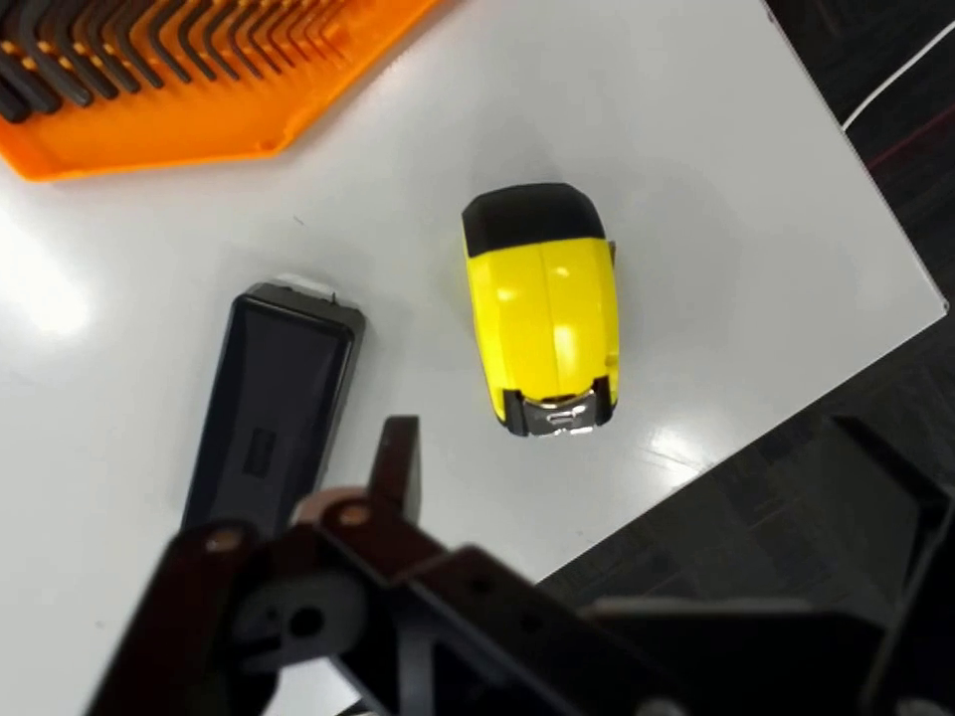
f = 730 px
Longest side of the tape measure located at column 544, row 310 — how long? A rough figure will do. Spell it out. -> Nine centimetres.
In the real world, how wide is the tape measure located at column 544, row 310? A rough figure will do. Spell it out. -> Five centimetres.
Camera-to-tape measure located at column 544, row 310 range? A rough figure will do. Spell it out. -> Twenty-two centimetres.
